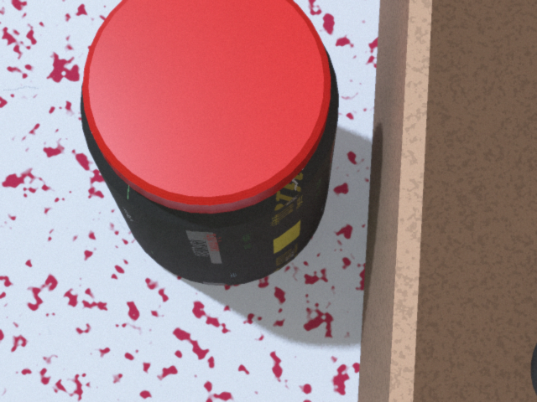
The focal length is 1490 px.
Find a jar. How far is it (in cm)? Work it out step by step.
Pixel: (213, 131)
Edges: (86, 142), (334, 142)
Size in pixels = 334 − 86 = 248 px
Actual size ≈ 7.2 cm
Distance = focal length × actual size / size in pixels = 1490 × 7.2 / 248 = 43.3 cm
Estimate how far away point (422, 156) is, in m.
0.376
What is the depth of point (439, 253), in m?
0.540
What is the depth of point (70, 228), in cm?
54.6
